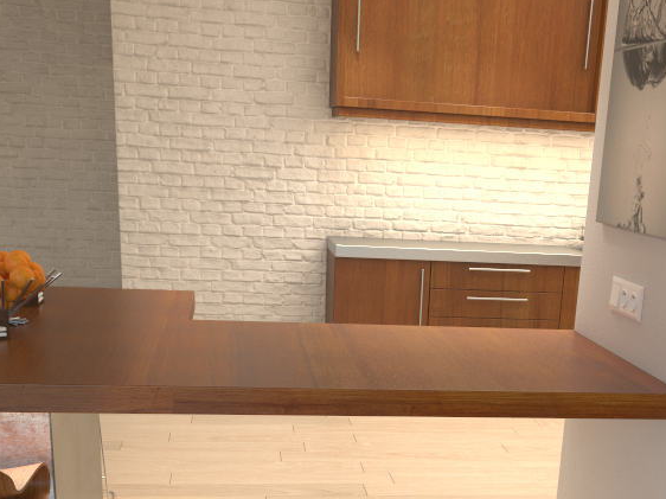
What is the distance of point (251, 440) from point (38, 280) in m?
2.30

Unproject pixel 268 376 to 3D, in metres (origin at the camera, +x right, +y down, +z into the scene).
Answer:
(-0.17, 0.33, 2.78)

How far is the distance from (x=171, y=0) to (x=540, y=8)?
2235mm

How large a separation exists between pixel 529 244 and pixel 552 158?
22.9 inches

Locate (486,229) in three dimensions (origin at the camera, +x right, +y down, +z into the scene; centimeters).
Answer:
(104, -14, 722)

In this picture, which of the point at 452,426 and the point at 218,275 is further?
the point at 218,275

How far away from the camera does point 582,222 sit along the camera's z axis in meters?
7.28

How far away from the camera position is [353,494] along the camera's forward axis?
460 cm

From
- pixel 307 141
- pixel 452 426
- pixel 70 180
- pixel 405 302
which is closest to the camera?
pixel 452 426

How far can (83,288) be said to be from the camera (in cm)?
422

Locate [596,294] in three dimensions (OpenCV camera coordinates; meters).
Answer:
(0.89, 0.14, 3.53)

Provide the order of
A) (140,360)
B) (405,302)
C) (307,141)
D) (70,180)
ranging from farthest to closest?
(70,180)
(307,141)
(405,302)
(140,360)

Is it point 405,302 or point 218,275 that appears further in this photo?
point 218,275

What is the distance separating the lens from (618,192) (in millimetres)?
3336

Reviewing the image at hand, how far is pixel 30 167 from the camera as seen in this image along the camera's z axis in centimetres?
845

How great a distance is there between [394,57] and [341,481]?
288cm

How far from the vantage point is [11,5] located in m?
8.34

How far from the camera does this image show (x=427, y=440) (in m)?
5.55

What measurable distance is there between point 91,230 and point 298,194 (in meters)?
2.20

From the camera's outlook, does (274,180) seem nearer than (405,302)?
No

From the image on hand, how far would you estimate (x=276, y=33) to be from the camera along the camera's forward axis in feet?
22.9

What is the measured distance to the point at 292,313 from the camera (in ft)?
23.5

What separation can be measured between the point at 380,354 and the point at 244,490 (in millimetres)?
1756
